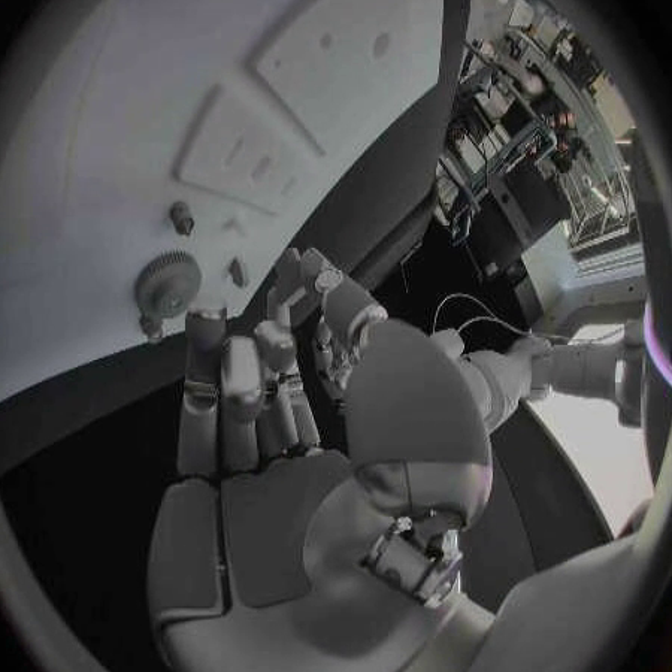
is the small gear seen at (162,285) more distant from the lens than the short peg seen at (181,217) Yes
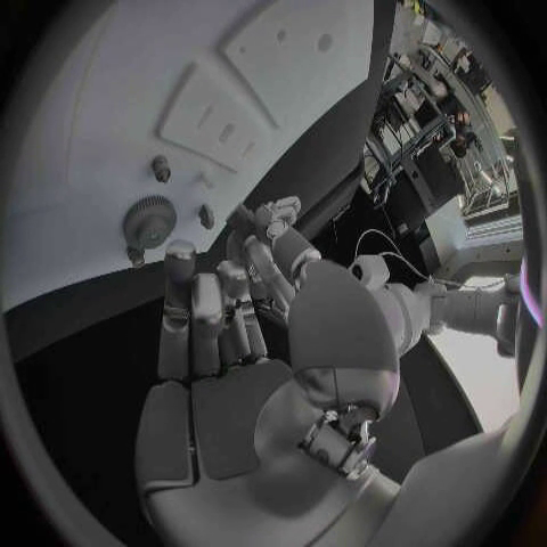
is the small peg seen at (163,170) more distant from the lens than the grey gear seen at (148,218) No
